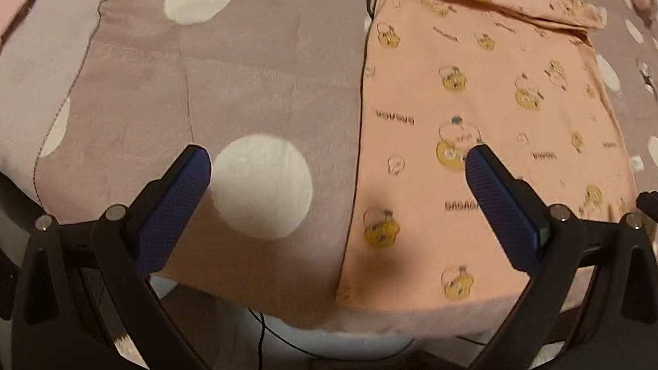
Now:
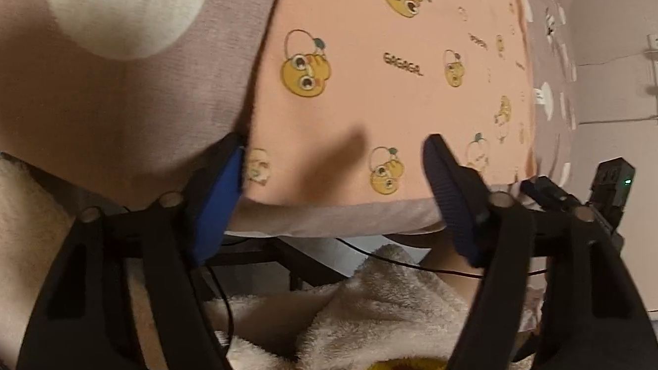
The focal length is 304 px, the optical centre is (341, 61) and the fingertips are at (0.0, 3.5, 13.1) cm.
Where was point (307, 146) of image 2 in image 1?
[388, 277]
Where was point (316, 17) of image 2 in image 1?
[383, 197]
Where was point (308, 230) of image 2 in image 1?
[408, 328]
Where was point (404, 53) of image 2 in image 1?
[465, 197]
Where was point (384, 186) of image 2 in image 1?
[456, 293]
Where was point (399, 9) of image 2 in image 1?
[456, 165]
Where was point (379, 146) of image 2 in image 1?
[449, 267]
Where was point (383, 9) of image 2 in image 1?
[440, 172]
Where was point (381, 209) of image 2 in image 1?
[462, 310]
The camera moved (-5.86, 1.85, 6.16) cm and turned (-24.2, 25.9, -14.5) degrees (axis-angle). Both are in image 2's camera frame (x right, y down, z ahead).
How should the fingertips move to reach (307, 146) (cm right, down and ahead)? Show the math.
Same point in image 1: (388, 277)
Lens distortion: large, but it mostly cancels out here
Without the rotation = (388, 277) rotated by (24.2, -25.9, 14.5) degrees = (216, 116)
Disparity in x = 216 − 307 = -91 px
Pixels from centre = 216 − 341 = -125 px
Depth = (focal length × move right − pixels from centre × move ahead) ÷ disparity = (304 × (-5.86) − (-125) × 6.16) ÷ (-91) = (-1781.44 − (-770)) ÷ (-91) = -1011.44 ÷ (-91) = 11.1 cm
Right of the camera = (x − centre x) × depth ÷ focal length = (307 − 341) × 11.1 ÷ 304 = -1.2 cm
Down from the camera = (y − centre y) × depth ÷ focal length = (146 − 61) × 11.1 ÷ 304 = 3.1 cm
Offset = (right, down, depth) − fingertips = (-1.2, 3.1, 11.1) − (0.0, 3.5, 13.1) = (-1.2, -0.4, -2.0) cm
Between the fingers? yes
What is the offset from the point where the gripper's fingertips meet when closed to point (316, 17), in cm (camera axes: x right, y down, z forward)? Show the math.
Same point in image 1: (383, 197)
Lens distortion: small
Without the rotation = (383, 197) rotated by (24.2, -25.9, 14.5) degrees = (225, 52)
Disparity in x = 225 − 316 = -91 px
Pixels from centre = 225 − 341 = -116 px
Depth = (focal length × move right − pixels from centre × move ahead) ÷ disparity = (304 × (-5.86) − (-116) × 6.16) ÷ (-91) = (-1781.44 − (-714.56)) ÷ (-91) = -1066.88 ÷ (-91) = 11.7 cm
Right of the camera = (x − centre x) × depth ÷ focal length = (316 − 341) × 11.7 ÷ 304 = -1.0 cm
Down from the camera = (y − centre y) × depth ÷ focal length = (17 − 61) × 11.7 ÷ 304 = -1.7 cm
Offset = (right, down, depth) − fingertips = (-1.0, -1.7, 11.7) − (0.0, 3.5, 13.1) = (-1.0, -5.2, -1.4) cm
Between the fingers? no
